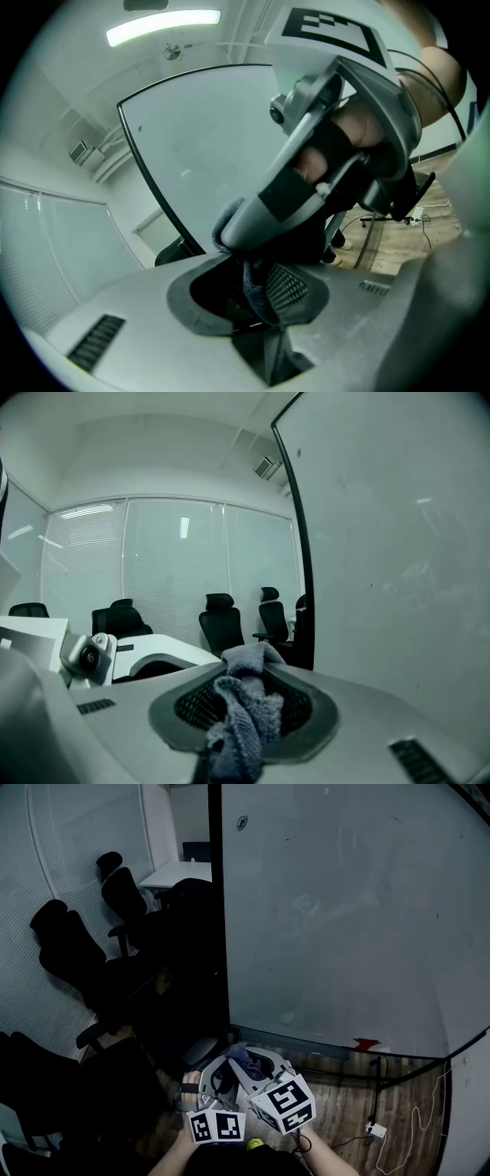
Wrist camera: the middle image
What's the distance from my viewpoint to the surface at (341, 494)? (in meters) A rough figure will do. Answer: ~0.17 meters
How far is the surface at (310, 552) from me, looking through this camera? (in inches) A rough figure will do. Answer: ~9 inches
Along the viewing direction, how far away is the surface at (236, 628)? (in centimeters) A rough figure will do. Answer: ~142 centimeters
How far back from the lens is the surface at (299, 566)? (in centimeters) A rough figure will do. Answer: ~202 centimeters
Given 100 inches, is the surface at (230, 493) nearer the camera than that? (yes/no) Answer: yes
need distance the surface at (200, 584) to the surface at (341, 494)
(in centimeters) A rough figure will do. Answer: ~141 centimeters
